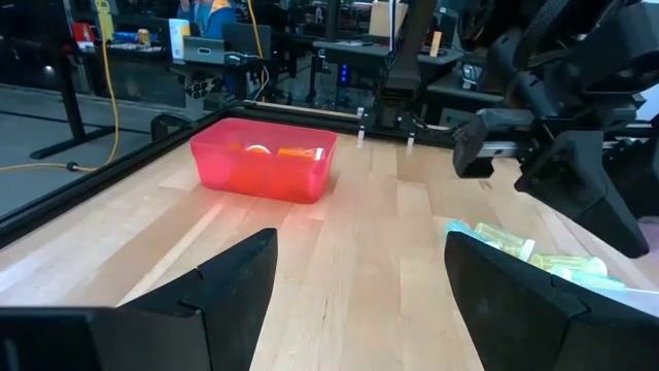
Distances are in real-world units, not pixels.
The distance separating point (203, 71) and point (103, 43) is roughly 62 centimetres.
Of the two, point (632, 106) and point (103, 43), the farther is point (103, 43).
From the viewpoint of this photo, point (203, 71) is 189 centimetres away.
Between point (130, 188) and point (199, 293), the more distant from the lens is point (130, 188).
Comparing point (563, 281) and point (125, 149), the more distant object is point (125, 149).
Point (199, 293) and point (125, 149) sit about 282 centimetres from each other.
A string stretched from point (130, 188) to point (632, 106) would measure 52 centimetres.
